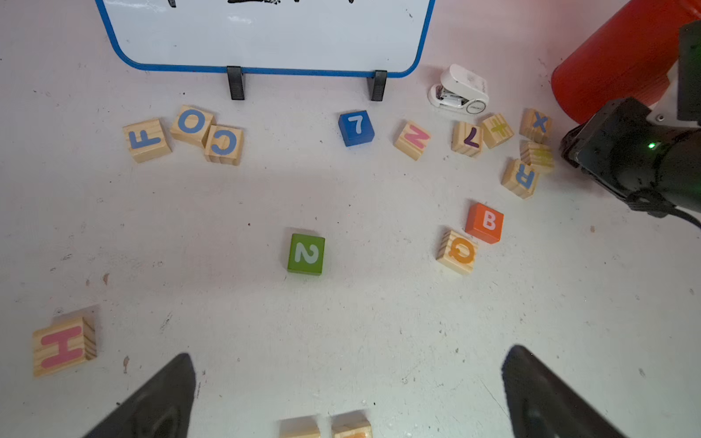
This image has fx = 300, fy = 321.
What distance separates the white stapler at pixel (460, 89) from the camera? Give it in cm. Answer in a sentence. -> The distance between the lens and the white stapler at pixel (460, 89) is 32.8 cm.
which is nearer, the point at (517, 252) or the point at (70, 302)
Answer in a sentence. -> Of the point at (70, 302) and the point at (517, 252), the one nearer the lens is the point at (70, 302).
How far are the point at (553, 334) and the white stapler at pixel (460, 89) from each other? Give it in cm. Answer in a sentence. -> The vector from the point at (553, 334) to the white stapler at pixel (460, 89) has a length of 25.1 cm.
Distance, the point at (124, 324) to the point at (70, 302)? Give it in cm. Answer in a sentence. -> The real-world distance between the point at (124, 324) and the point at (70, 302) is approximately 4.4 cm.
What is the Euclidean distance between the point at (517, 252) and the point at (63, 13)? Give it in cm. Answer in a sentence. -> As the crow flies, the point at (517, 252) to the point at (63, 13) is 52.6 cm.
